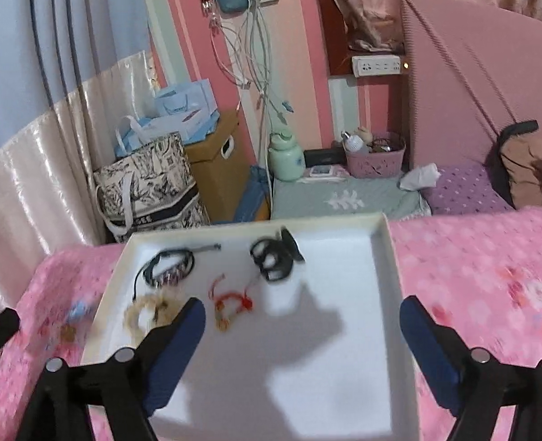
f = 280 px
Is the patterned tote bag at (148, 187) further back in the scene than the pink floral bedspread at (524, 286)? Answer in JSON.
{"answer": true}
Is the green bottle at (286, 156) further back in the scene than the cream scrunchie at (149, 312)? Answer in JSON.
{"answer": true}
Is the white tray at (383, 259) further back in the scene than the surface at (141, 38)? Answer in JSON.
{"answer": false}
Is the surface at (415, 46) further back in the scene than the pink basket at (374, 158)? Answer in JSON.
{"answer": false}
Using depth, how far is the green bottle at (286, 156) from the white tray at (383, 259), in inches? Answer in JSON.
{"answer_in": 25.6}
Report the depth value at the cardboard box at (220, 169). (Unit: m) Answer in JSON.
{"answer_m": 0.767}
